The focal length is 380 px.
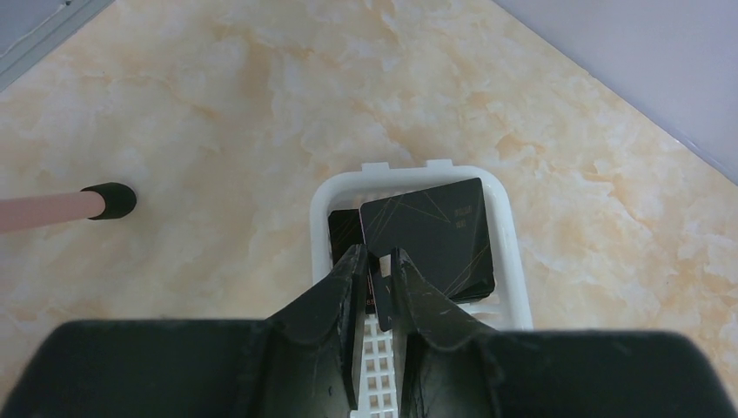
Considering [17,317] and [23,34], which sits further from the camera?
[23,34]

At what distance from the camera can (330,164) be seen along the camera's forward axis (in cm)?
23.7

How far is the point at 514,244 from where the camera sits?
19.8 cm

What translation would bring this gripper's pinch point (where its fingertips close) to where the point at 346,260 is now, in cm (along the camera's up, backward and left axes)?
(0.2, 2.5, 0.9)

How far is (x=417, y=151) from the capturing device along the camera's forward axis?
247 millimetres

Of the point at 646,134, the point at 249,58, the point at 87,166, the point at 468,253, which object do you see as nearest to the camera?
the point at 468,253

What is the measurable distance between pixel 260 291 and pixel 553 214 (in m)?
0.19

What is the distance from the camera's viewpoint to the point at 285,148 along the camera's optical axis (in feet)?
0.77

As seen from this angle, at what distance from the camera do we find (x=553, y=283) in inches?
9.46

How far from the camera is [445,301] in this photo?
0.09 meters

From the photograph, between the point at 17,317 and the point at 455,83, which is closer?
the point at 17,317

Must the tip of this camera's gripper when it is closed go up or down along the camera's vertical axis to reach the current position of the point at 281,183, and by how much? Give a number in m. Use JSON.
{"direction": "up", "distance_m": 0.035}

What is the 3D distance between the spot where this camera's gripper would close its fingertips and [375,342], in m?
0.09

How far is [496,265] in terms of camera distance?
0.20 m

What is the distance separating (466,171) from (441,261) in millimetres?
52

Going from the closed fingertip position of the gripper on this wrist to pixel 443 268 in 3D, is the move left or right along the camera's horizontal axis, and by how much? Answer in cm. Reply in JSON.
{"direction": "right", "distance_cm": 3.4}

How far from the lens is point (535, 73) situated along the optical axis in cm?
27.2

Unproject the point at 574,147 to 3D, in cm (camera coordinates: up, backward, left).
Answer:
(4.3, -26.3, -14.1)

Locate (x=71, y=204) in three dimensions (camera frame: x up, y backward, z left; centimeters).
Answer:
(0.2, -17.3, 14.2)

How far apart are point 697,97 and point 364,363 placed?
276mm

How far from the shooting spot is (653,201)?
0.860 ft

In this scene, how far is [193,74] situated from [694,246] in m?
0.36

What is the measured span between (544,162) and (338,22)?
17.2cm

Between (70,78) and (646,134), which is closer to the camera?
(70,78)

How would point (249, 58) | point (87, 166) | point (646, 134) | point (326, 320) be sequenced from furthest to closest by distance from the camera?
point (646, 134) → point (249, 58) → point (87, 166) → point (326, 320)

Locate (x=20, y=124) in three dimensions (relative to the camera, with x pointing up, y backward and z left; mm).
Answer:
(50, -218, 208)

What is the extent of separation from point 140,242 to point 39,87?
0.12m
